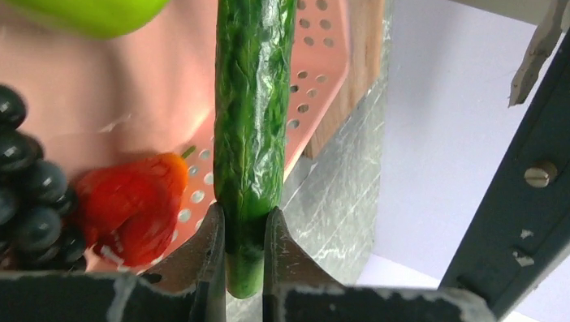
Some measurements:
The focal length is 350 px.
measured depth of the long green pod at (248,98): 12 cm.
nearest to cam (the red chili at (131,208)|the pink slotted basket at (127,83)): The red chili.
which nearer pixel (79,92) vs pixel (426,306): Pixel (426,306).
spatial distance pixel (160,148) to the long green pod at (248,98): 13 cm.
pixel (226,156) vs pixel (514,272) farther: Pixel (514,272).
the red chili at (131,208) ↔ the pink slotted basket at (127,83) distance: 8 cm.
